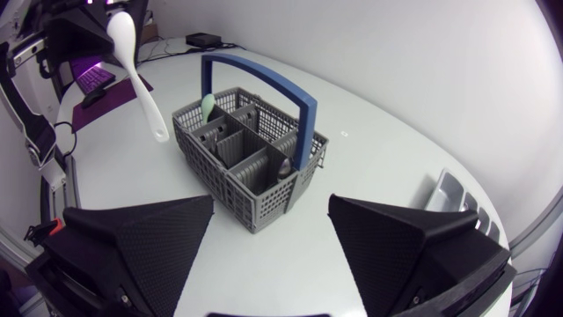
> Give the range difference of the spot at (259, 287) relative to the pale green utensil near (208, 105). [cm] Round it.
-10 cm
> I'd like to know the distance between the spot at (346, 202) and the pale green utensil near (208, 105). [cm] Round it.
30 cm
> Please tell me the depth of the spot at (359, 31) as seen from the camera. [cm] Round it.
56 cm
